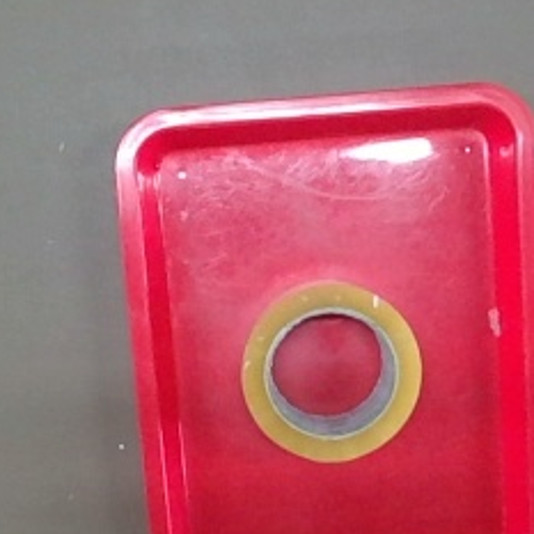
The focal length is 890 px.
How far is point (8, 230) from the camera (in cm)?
59.4
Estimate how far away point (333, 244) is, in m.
0.593
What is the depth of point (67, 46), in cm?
57.7
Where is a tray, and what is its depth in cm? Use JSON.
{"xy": [211, 489], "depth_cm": 61.6}
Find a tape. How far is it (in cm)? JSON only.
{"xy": [255, 372], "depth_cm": 55.9}
